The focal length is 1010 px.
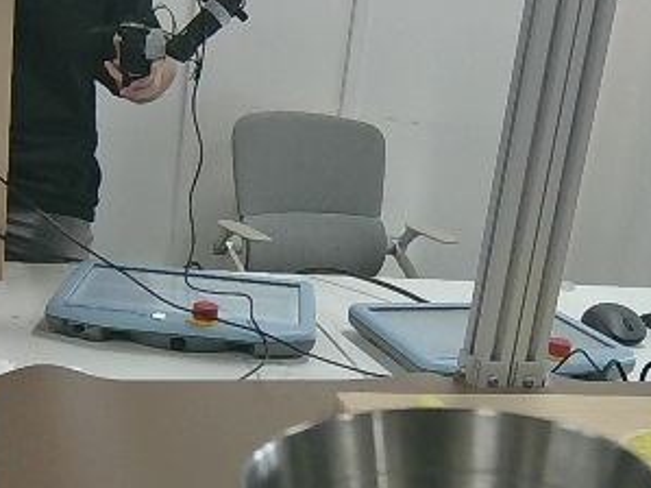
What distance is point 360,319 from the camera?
121.1cm

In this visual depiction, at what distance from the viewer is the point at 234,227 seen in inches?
89.82

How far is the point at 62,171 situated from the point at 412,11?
1.371 m

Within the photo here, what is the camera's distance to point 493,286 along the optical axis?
30.03 inches

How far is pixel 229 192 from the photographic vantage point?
105.90 inches

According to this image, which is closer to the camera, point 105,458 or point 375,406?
point 105,458

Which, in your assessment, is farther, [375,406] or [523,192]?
[523,192]

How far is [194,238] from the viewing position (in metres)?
2.686

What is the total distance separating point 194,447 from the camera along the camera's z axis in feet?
2.058

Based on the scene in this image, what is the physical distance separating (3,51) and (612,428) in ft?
2.798

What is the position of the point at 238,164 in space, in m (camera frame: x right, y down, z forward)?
(-0.207, -0.188, 2.434)

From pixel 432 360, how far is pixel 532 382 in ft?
1.000

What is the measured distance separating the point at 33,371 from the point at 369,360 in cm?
50.1

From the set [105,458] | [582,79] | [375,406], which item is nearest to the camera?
[105,458]

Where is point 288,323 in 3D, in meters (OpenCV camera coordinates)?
(-0.042, 0.090, 1.141)

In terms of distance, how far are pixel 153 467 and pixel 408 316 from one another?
0.678 metres

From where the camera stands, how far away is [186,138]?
2.619 meters

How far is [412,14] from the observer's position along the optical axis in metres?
2.739

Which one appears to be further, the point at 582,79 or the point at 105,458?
the point at 582,79

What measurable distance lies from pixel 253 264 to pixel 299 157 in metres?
0.299

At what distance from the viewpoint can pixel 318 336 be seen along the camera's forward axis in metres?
1.204

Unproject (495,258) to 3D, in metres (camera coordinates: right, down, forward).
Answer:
(0.128, 0.011, 0.759)

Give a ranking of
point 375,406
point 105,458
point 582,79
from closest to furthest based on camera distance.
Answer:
point 105,458
point 375,406
point 582,79
